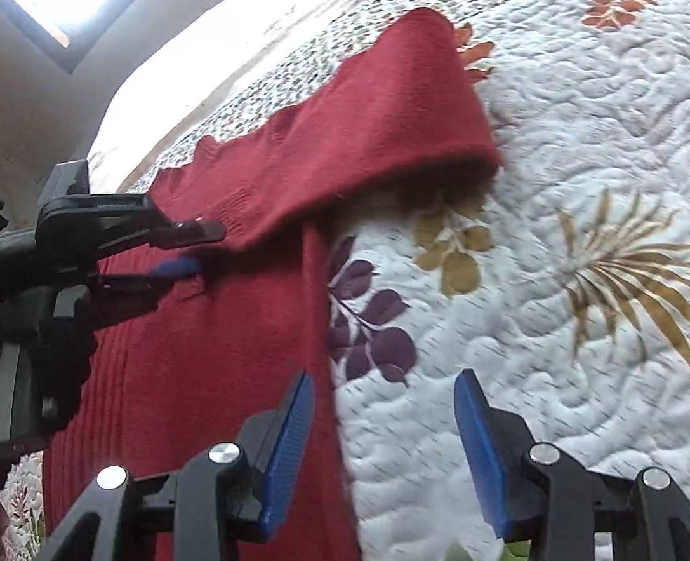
Input: What's the straight distance from the point at pixel [401, 103] over to point [456, 128]? (Unit: cm) Answer in a sentence.
Output: The real-world distance between the point at pixel [401, 103] and point [456, 128] is approximately 3.4 centimeters.
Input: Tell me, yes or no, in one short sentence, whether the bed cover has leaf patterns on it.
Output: Yes, the bed cover has leaf patterns on it.
Input: Estimate how far the quilt at pixel [636, 250] lies from point [544, 124] in the physical scene. (Unit: cm) Tell me briefly.
Output: Straight-line distance, point [544, 124] to the quilt at pixel [636, 250]: 9.7 centimeters.
Input: please estimate depth for the point at pixel [401, 103]
(Unit: cm) Answer in a sentence.
Output: From where the picture was taken, the point at pixel [401, 103] is about 20.0 centimeters away.
Input: Give me the depth of point [276, 33]. (Unit: cm) Answer in a sentence.
Output: The distance between the lens and point [276, 33] is 56.1 centimeters.
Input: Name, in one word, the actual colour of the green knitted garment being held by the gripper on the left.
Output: Red
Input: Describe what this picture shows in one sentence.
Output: A red knitted garment lies partly folded on a pale, leaf-patterned quilted cover, with a black gripper at the left and blue-padded gripper jaws at the bottom.
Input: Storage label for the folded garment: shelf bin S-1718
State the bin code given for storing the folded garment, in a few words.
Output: Bin S-1718
